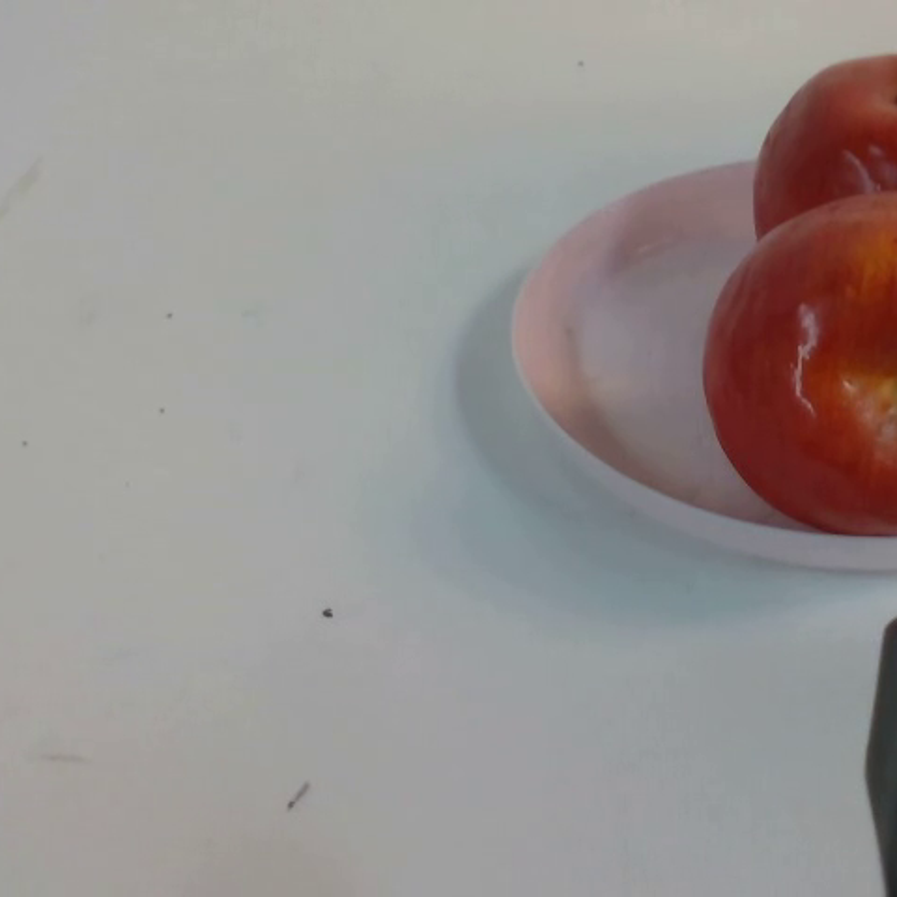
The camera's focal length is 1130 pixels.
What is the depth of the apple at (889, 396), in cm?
25.6
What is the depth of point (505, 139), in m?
0.47
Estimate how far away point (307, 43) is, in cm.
55.5
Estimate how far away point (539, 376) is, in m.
0.33
